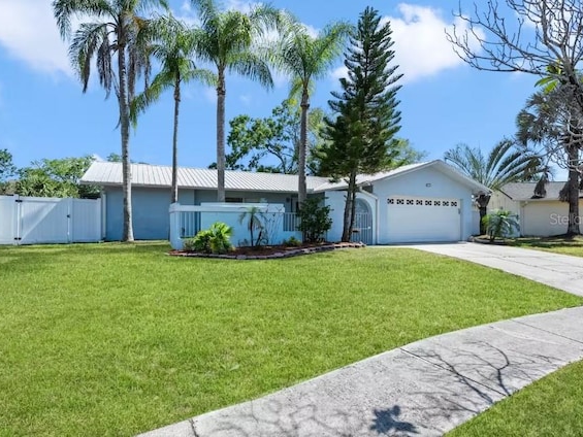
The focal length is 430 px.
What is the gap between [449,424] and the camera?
3.50 meters

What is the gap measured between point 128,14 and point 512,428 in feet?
59.8

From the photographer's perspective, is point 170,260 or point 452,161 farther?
point 452,161

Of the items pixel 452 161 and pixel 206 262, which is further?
pixel 452 161

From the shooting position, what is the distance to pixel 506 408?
372 cm

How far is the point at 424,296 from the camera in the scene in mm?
7609

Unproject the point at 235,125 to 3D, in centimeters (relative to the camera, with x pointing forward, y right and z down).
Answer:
(3818, -502, -839)

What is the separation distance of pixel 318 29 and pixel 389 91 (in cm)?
370

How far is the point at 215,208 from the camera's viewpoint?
46.9 feet

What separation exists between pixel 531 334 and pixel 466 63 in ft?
12.0

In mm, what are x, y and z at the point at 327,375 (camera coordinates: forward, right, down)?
(4311, 364, 1593)

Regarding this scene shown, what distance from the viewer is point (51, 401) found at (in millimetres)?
3637

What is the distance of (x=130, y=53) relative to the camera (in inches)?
673

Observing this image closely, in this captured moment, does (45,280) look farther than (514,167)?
No

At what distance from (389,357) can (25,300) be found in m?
5.64

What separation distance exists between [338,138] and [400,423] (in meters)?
13.5

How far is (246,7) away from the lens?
53.2 ft

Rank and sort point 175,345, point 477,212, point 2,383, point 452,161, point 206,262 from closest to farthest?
point 2,383, point 175,345, point 206,262, point 477,212, point 452,161

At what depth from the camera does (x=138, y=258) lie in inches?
440

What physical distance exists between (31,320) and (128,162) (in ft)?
40.4

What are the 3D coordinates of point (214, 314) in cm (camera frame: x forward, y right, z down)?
(617, -113, 140)

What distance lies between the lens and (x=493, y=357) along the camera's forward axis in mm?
4854

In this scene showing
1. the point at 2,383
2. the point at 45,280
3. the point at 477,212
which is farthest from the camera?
the point at 477,212
